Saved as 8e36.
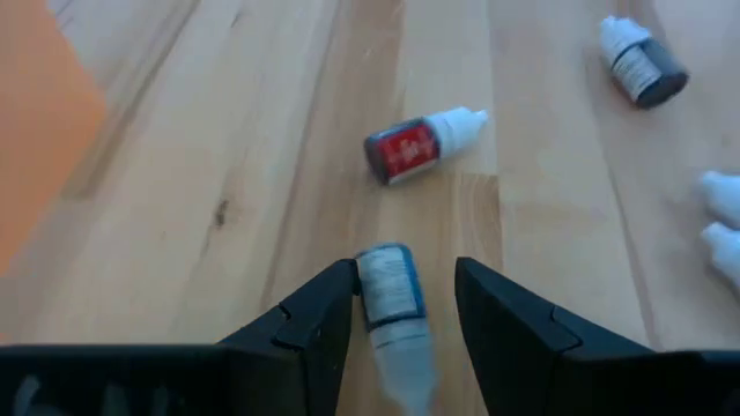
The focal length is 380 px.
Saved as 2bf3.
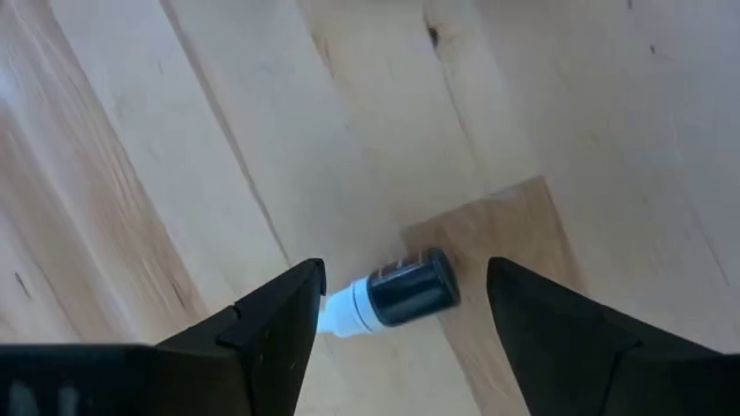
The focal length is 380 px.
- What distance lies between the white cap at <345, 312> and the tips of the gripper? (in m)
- 0.029 metres
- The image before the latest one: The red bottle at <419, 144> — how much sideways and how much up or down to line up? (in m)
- right: 0.006 metres and up: 0.032 metres
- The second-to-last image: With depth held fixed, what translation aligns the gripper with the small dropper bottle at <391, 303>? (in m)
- left: 0.005 metres and down: 0.004 metres
